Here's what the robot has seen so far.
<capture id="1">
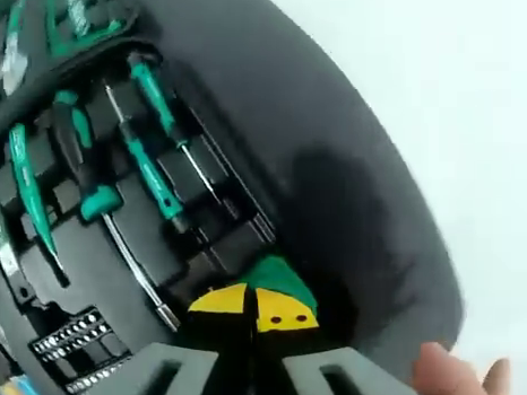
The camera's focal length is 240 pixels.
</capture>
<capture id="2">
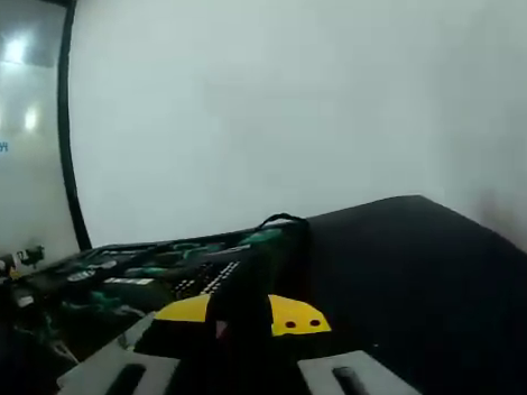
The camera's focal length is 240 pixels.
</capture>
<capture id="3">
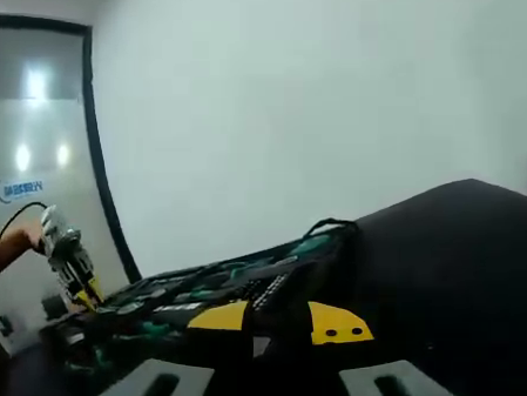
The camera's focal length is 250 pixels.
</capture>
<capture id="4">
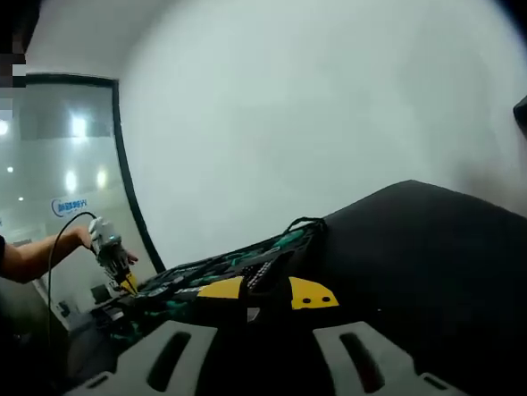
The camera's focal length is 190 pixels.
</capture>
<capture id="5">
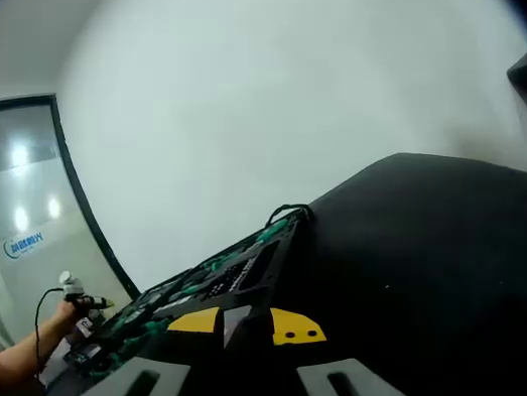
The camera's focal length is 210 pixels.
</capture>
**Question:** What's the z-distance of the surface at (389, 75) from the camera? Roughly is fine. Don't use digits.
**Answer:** four hundred twenty millimetres

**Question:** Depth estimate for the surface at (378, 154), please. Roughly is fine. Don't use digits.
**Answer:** four hundred eighty-six millimetres

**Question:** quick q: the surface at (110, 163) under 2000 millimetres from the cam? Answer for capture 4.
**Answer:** yes

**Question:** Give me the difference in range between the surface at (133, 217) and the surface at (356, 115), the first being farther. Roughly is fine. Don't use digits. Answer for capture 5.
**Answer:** three hundred one millimetres

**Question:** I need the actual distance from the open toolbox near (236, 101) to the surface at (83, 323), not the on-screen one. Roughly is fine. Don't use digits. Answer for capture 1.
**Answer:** one hundred ninety-seven millimetres

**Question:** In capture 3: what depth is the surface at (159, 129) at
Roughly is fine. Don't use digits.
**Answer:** seven hundred eighty-three millimetres

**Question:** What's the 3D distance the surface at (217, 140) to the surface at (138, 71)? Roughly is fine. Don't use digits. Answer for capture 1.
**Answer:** eighty-two millimetres

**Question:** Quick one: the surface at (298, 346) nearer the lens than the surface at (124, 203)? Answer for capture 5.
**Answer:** yes

